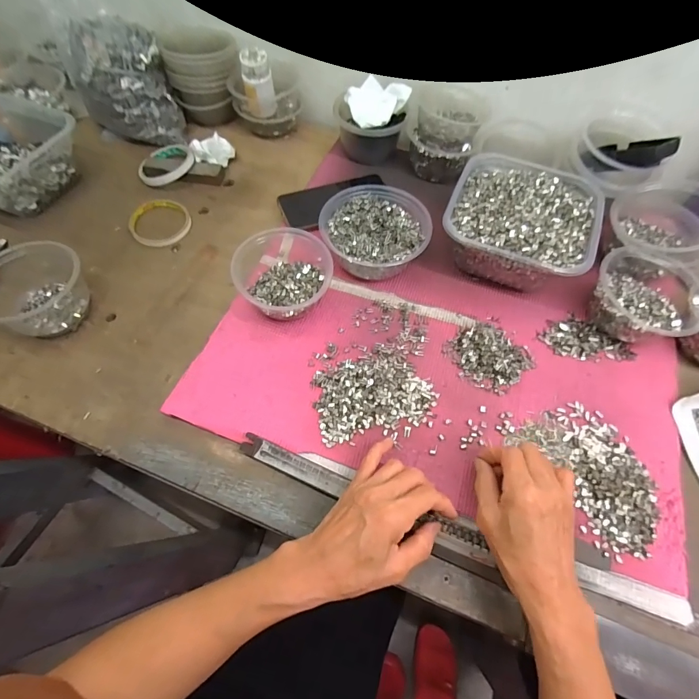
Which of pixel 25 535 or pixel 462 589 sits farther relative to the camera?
pixel 25 535

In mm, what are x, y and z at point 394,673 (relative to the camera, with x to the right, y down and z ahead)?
(98, 716, 837)

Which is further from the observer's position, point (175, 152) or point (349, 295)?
point (175, 152)

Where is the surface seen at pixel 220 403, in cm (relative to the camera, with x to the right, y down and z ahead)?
(-14.0, 5.9, 41.2)

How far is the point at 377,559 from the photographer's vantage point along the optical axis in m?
0.290

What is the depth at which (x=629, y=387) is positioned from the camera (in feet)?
1.399

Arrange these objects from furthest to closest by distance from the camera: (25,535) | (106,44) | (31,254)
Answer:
(25,535) > (106,44) > (31,254)

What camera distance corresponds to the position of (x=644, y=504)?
0.360 m

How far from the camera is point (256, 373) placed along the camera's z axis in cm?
42.9

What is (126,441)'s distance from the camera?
39.9 centimetres

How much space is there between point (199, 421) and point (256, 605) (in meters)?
0.189

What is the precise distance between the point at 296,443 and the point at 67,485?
74.2cm

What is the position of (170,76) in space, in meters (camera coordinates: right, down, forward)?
(-0.282, -0.431, 0.599)

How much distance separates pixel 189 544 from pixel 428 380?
61.3 centimetres

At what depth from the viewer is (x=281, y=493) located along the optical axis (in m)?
0.378

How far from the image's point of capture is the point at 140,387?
42.9 cm

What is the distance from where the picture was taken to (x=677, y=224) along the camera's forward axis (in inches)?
19.78

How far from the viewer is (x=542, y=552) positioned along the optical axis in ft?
0.940

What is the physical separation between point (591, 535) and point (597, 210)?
0.364 meters

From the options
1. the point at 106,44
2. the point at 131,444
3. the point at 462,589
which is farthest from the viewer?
the point at 106,44

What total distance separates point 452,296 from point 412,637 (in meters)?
0.832

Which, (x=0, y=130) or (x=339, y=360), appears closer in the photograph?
(x=339, y=360)

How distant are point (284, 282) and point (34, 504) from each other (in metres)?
0.757
